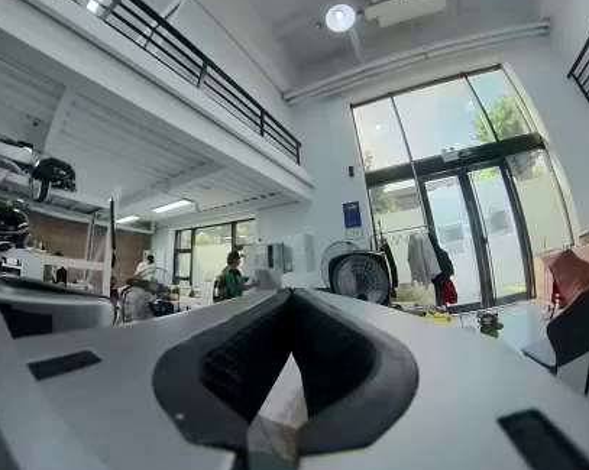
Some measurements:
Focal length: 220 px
foreground pick, pixel (168, 42) vs pixel (392, 274) = Pixel (168, 42)
pixel (452, 52) depth = 2.72 m
Distance (pixel (240, 91), pixel (155, 138)) = 1.41 m
pixel (458, 305) observed depth = 3.09 m
